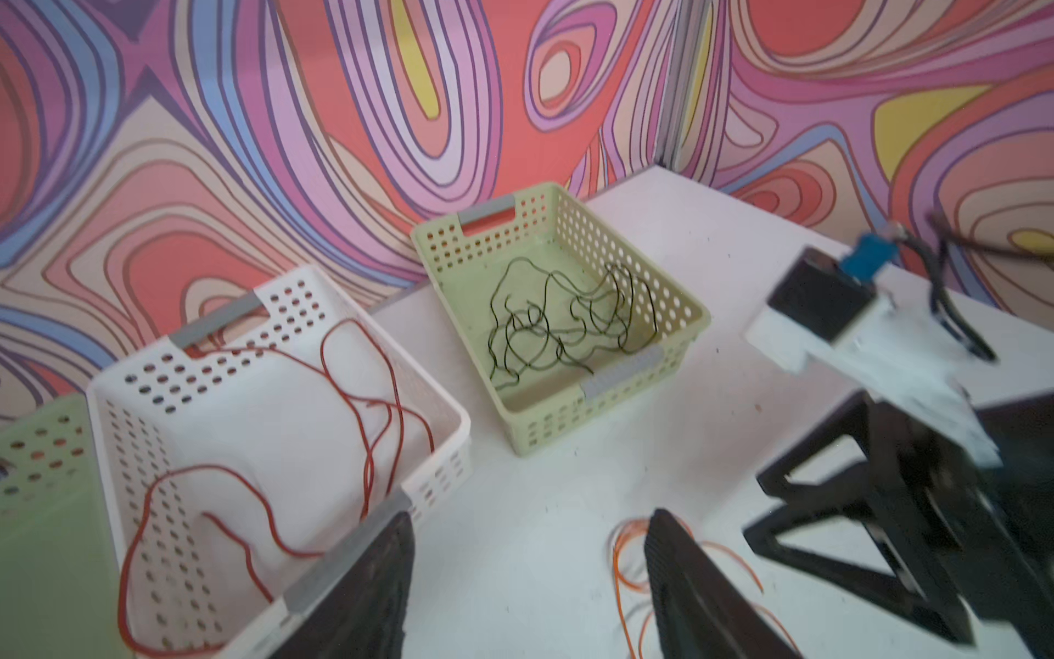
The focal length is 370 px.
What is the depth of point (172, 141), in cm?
32.8
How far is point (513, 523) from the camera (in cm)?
30.7
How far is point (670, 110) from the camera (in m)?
0.681
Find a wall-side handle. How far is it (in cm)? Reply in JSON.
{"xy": [195, 330], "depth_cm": 36.7}
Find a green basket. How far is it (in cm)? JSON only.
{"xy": [547, 229], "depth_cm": 54.5}
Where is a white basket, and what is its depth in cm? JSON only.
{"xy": [247, 413], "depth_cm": 38.8}
